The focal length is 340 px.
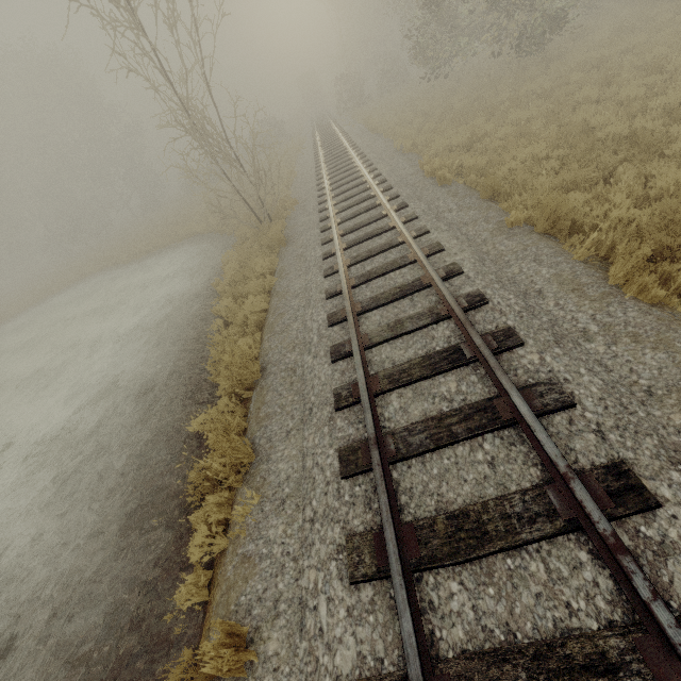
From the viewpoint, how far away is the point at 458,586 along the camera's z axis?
267 cm

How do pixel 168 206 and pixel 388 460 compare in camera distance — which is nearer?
pixel 388 460

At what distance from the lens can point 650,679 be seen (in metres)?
1.96

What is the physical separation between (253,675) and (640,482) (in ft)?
11.6

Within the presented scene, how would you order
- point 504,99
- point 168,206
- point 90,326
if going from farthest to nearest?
point 168,206 > point 90,326 > point 504,99

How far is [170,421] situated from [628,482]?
7.59 meters

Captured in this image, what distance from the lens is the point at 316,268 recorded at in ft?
27.5

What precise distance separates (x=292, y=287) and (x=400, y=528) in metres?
6.41

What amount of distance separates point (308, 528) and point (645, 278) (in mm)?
4908

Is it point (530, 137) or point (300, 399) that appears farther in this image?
point (530, 137)

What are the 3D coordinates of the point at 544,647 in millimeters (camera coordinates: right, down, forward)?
(1325, 1997, 2215)

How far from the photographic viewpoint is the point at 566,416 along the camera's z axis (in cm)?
330

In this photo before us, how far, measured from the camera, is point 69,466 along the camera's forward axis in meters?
7.79

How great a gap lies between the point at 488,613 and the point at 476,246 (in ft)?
18.5

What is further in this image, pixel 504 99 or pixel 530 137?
pixel 504 99

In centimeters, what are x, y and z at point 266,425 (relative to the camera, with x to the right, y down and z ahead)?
(-113, 129, 520)

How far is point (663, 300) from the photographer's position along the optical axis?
14.1 ft

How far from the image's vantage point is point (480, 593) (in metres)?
2.59

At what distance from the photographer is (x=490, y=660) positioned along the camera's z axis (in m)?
2.27

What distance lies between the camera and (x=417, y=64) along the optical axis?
60.2 ft

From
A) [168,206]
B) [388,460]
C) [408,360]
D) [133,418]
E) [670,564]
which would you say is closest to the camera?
[670,564]

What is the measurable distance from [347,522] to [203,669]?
1.62m

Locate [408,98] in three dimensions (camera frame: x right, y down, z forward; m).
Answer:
(4.56, -16.35, 23.00)
